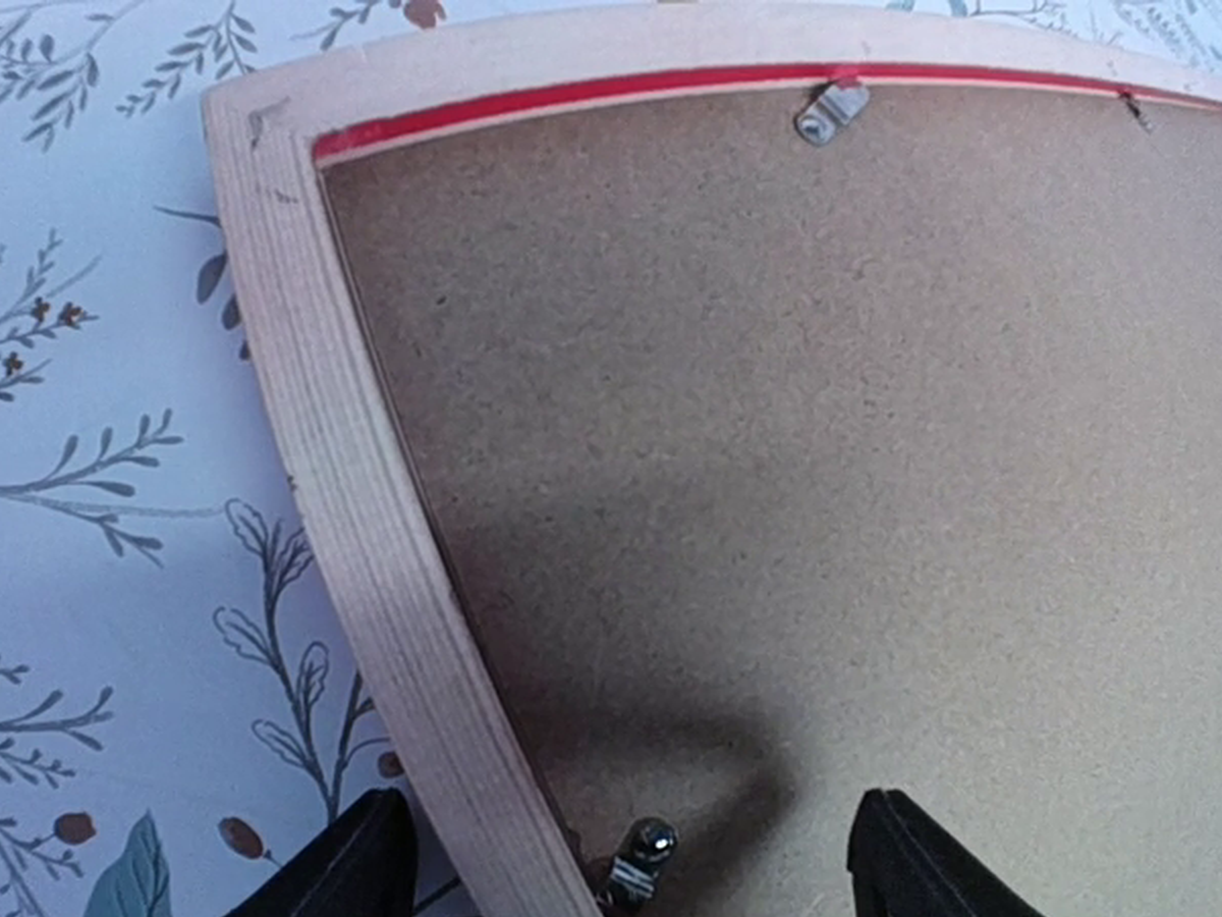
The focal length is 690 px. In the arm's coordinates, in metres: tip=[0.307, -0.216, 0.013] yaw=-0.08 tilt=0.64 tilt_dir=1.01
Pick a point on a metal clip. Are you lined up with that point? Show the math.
Metal clip: pixel (642, 856)
Spot straight below the gripper: (619, 815)
Error right in the image ≈ 0.004 m
Error up in the image ≈ -0.007 m
Image right, in the arm's axes = (cos(yaw), sin(yaw)) = (cos(-0.08), sin(-0.08)) = (0.997, -0.080)
Image up, in the arm's axes = (-sin(yaw), cos(yaw)) = (0.080, 0.997)
Move = error right · image right + error up · image up = 0.004 · (0.997, -0.080) + (-0.007) · (0.080, 0.997) = (0.003, -0.007) m
Target = tip + move = (0.307, -0.216) + (0.003, -0.007) = (0.310, -0.223) m
Distance to move = √(0.003² + (-0.007)²) = 0.008 m
Lined up (within 0.02 m)? 0.008 < 0.02, so yes
